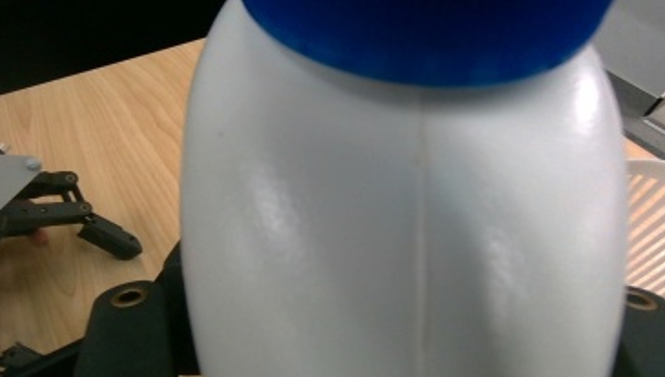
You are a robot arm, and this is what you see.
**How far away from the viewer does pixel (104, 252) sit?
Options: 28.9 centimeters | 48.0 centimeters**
28.9 centimeters

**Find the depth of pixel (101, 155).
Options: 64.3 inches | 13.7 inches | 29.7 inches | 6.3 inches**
13.7 inches

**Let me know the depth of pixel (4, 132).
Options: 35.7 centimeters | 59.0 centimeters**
35.7 centimeters

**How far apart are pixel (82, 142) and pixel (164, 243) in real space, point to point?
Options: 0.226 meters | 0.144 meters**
0.144 meters

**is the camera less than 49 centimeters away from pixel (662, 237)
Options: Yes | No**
Yes

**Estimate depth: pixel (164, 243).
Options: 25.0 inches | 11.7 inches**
11.7 inches

